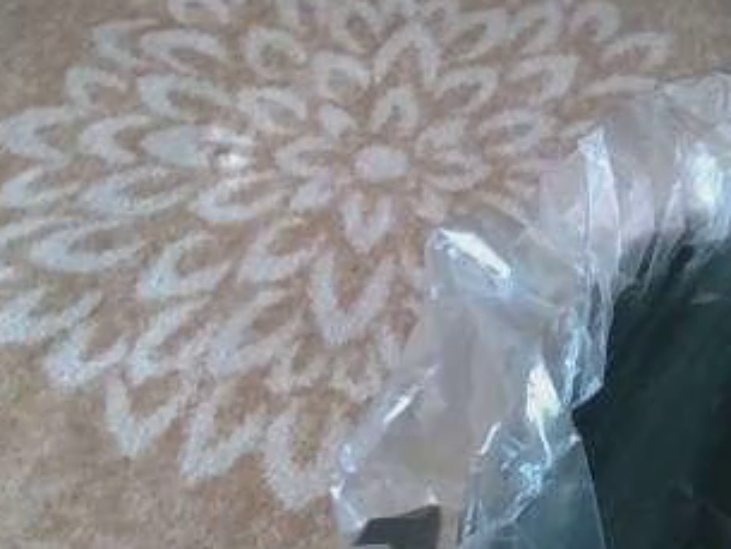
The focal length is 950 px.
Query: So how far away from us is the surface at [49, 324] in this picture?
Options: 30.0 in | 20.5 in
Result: 20.5 in
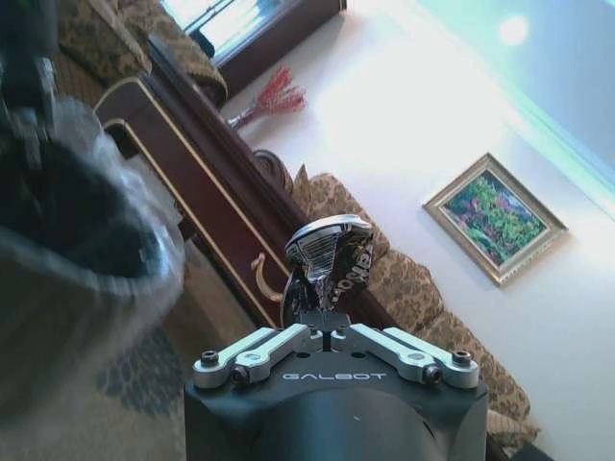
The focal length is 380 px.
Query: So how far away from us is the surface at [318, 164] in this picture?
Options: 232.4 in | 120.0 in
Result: 120.0 in
